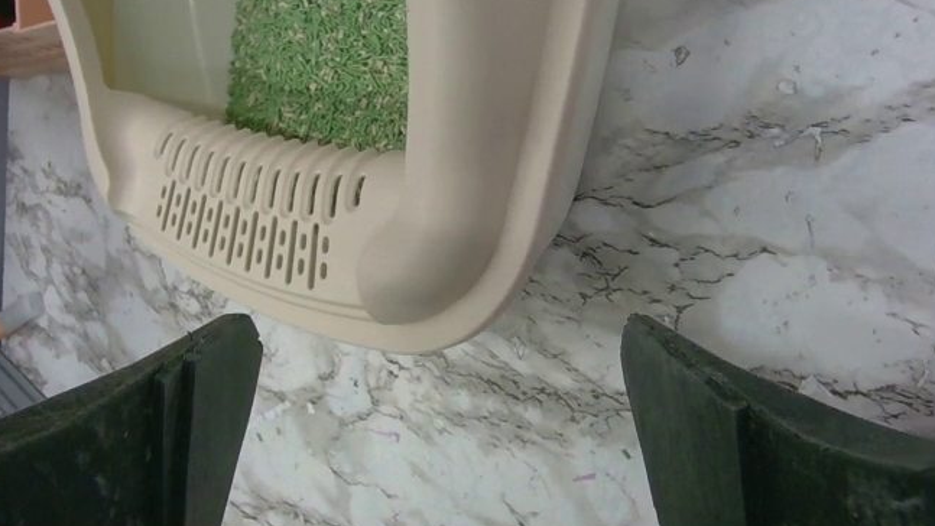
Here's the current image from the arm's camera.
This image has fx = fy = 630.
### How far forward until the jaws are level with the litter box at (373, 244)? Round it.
5 cm

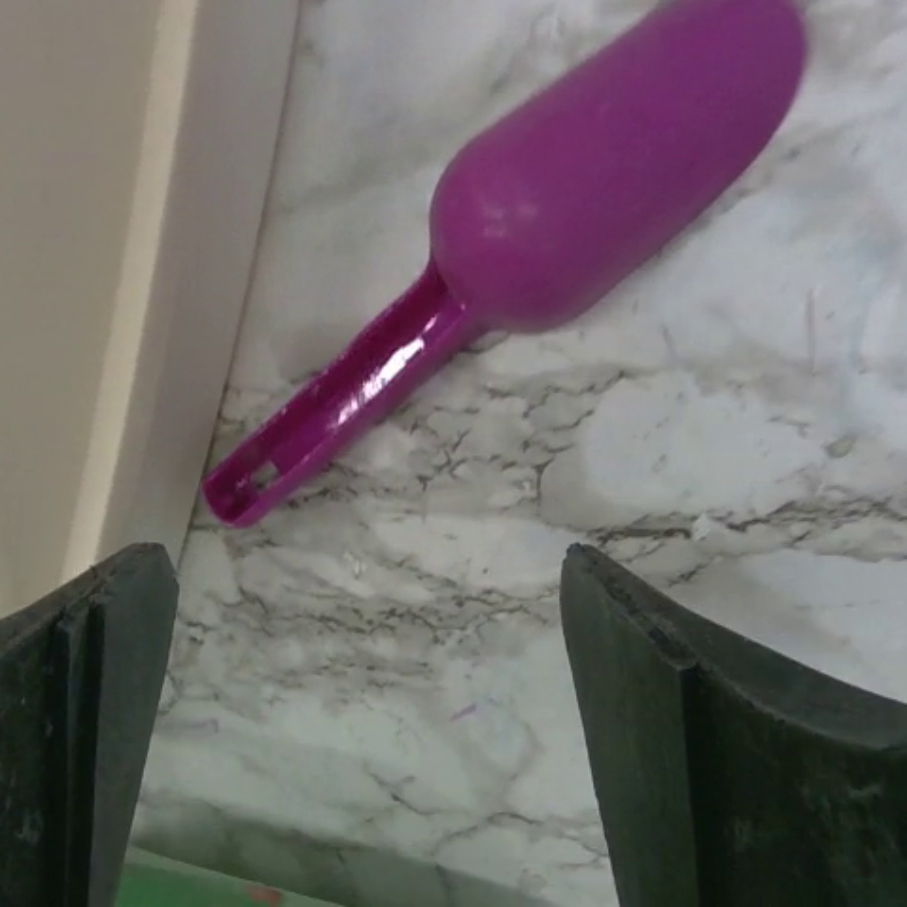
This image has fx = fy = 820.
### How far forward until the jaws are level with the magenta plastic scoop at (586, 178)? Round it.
12 cm

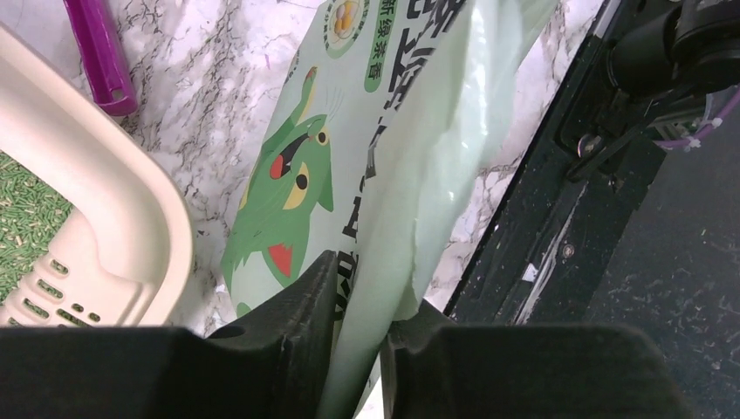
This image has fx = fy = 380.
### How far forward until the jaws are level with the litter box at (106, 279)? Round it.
2 cm

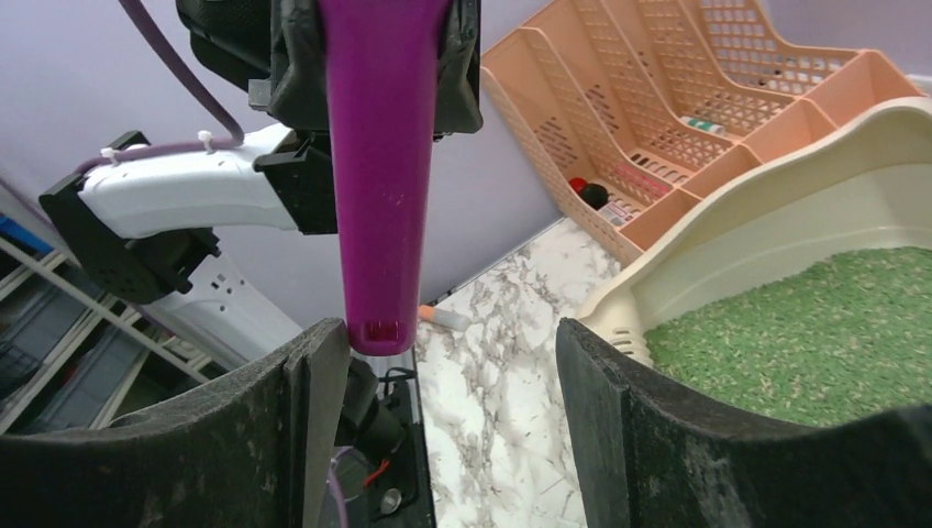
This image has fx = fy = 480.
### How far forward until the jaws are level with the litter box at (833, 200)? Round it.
24 cm

